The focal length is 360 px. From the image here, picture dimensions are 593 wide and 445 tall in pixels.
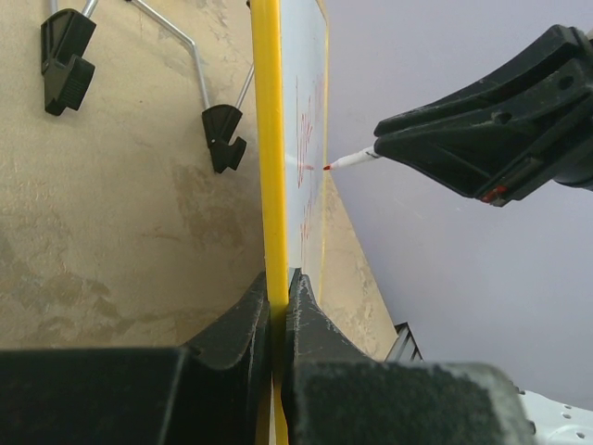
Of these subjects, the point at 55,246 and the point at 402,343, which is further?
the point at 402,343

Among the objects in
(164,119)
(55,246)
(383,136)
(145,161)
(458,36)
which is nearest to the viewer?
(55,246)

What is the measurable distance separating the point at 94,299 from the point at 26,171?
82 mm

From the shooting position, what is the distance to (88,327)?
0.195m

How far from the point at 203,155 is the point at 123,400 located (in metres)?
0.334

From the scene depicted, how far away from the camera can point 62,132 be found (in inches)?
8.98

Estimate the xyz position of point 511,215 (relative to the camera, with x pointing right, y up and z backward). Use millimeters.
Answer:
(334, 16, -571)

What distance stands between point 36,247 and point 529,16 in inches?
26.64

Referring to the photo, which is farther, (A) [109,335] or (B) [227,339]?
(A) [109,335]

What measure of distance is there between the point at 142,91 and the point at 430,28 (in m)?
0.498

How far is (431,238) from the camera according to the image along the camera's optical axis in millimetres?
626

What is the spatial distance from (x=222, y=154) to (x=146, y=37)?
13.4 centimetres

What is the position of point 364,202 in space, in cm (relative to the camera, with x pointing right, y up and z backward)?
(11.5, 4.2, -66.9)

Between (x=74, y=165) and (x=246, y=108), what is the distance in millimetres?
277

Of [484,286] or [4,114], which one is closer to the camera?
[4,114]

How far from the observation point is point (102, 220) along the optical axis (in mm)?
228

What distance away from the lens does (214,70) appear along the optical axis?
0.434 m

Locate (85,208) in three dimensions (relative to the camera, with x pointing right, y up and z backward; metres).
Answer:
(-0.134, 0.011, -0.221)

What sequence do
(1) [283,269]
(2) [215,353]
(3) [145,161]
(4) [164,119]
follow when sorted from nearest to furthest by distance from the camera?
(2) [215,353] → (1) [283,269] → (3) [145,161] → (4) [164,119]

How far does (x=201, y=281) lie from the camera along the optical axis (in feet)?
0.918

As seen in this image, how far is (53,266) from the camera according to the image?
192 millimetres

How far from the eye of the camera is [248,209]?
1.235 ft

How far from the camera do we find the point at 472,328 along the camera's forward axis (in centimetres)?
61.3
